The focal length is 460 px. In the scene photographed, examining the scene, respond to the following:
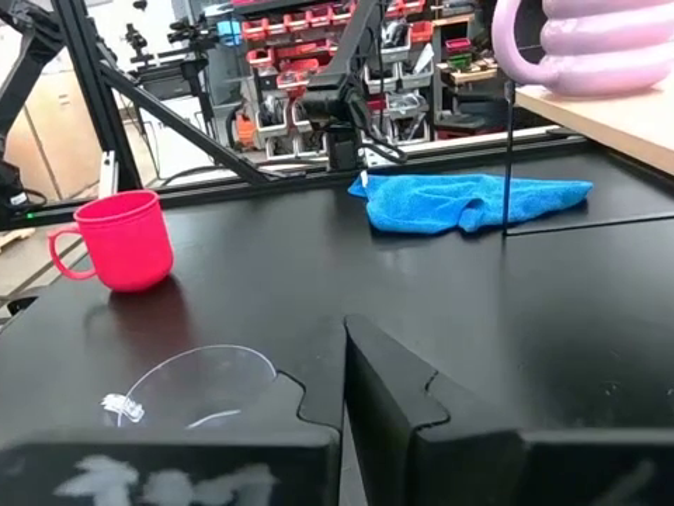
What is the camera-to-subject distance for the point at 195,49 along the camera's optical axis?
326.0cm

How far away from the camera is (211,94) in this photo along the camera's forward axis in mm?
3451

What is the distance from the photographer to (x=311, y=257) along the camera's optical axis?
0.500 meters

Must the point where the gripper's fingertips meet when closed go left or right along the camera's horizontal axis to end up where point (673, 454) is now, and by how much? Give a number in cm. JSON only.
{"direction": "right", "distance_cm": 2.4}

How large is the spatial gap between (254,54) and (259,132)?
0.417 meters

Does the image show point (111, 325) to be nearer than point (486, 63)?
Yes

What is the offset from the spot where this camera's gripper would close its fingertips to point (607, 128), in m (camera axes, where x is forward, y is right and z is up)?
(0.168, 0.157, 0.092)

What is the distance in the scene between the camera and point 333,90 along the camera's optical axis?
67.2 centimetres

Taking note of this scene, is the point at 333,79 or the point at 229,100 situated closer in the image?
the point at 333,79

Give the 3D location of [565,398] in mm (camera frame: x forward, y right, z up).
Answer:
(282, 136, -88)

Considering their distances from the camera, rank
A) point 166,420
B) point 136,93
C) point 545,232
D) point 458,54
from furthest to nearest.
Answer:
point 458,54
point 136,93
point 545,232
point 166,420

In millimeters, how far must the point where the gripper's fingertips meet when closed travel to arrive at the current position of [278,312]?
304

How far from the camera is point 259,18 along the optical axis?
2.302 m

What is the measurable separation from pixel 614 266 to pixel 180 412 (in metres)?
0.378

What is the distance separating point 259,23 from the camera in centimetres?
229.6

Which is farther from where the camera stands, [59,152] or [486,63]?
[59,152]

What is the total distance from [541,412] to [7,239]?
3945mm

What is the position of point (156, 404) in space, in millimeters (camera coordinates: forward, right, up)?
(219, -91, -76)

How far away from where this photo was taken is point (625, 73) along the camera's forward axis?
1.052ft

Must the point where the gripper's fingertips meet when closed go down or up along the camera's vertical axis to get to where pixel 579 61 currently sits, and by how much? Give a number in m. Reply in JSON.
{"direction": "up", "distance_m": 0.153}

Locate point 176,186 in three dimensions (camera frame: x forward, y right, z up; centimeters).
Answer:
(76.2, -28.1, 11.6)

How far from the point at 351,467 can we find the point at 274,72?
245.2 cm

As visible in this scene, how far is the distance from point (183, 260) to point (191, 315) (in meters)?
0.135

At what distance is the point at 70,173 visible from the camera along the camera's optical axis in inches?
138.57

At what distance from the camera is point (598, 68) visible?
324 mm

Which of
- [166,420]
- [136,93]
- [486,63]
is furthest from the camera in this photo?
[486,63]

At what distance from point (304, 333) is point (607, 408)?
0.691 feet
